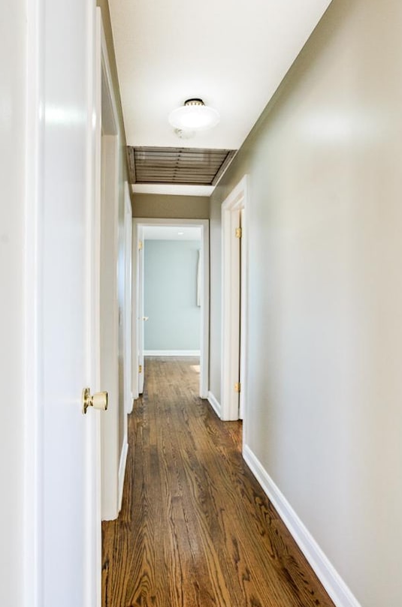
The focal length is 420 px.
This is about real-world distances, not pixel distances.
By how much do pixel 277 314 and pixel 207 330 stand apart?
2457mm

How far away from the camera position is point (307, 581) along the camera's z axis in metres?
1.72

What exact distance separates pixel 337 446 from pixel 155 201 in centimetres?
369

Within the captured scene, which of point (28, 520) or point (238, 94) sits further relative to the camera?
point (238, 94)

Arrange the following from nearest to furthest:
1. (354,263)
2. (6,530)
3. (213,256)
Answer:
(6,530) → (354,263) → (213,256)

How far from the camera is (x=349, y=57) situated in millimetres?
1527

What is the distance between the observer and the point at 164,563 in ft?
6.03

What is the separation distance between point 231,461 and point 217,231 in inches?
91.7

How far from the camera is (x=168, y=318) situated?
8127mm

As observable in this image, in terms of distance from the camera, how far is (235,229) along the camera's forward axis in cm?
391

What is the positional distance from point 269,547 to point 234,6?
2.37 meters

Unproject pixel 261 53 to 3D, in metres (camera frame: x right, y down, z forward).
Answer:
(0.30, -1.22, 2.04)

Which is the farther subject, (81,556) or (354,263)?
(354,263)

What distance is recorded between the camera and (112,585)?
168 centimetres

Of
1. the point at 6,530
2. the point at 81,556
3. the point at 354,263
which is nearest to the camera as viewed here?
the point at 6,530

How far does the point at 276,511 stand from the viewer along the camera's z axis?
2.28 metres

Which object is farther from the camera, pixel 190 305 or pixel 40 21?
pixel 190 305

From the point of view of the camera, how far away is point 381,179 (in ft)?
4.37

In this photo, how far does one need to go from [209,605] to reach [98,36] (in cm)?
201

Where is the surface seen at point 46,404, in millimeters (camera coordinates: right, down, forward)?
(-238, 156, 640)

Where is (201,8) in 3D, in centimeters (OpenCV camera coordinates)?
(0, -122, 172)

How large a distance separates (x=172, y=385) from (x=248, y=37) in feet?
14.4

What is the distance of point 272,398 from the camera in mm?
2477
